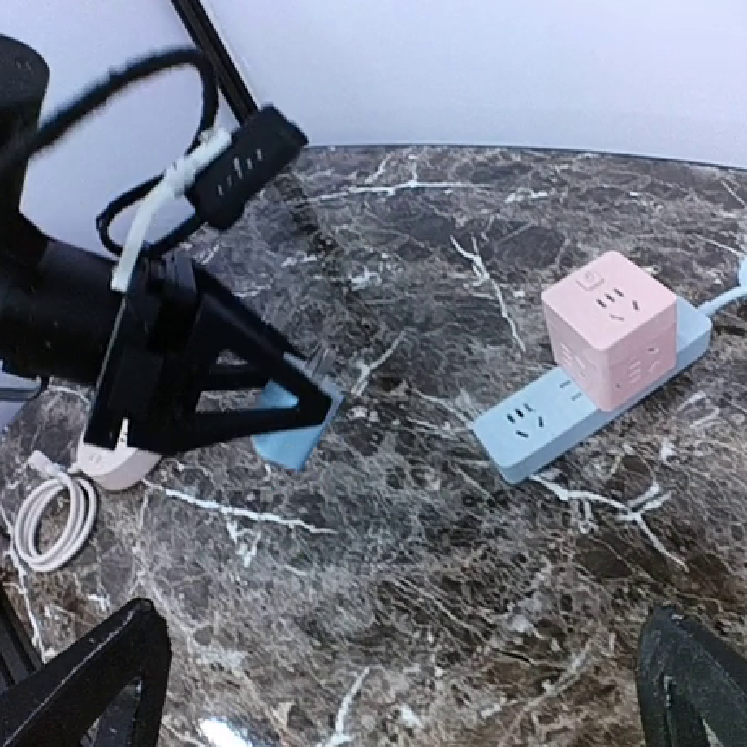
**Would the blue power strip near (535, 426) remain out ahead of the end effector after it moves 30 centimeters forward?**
no

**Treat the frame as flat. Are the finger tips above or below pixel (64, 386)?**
below

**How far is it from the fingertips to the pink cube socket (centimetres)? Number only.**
23.7

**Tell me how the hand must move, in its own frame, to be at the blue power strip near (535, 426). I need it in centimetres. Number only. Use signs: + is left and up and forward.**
(-7.9, -9.2, 21.8)

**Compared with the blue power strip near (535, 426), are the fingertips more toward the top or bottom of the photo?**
bottom

